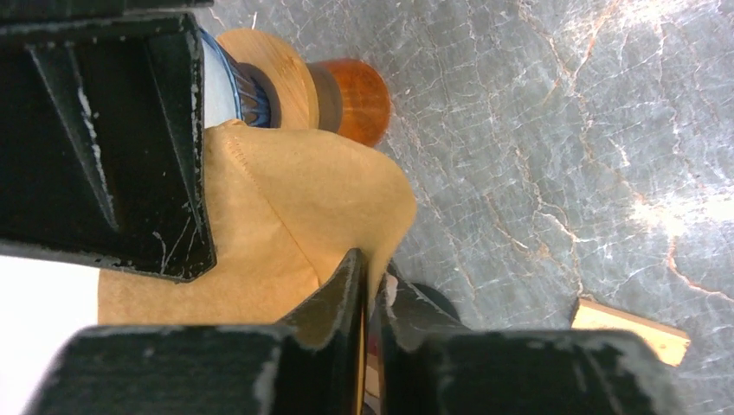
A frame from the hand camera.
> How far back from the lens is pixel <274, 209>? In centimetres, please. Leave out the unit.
13.2
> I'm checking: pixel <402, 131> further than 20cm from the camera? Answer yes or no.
Yes.
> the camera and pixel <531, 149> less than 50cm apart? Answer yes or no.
Yes.
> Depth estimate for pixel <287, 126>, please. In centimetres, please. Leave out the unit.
22.7
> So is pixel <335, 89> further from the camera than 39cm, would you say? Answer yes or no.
No.
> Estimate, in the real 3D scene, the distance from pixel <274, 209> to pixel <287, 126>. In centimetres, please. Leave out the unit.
10.9
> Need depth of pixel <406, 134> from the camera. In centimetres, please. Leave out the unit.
34.5
